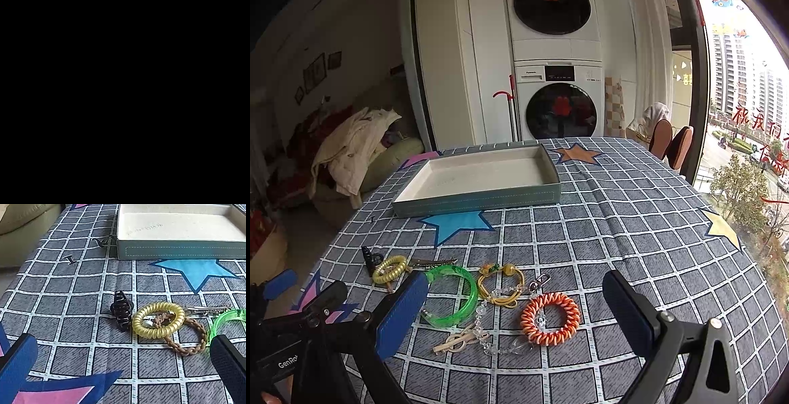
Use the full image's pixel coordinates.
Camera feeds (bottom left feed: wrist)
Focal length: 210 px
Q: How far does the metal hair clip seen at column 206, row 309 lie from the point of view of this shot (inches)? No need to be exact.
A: 9 inches or so.
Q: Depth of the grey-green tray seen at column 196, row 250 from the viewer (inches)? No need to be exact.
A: 12 inches, roughly.
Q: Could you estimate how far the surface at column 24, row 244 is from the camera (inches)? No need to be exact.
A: Somewhere near 39 inches.
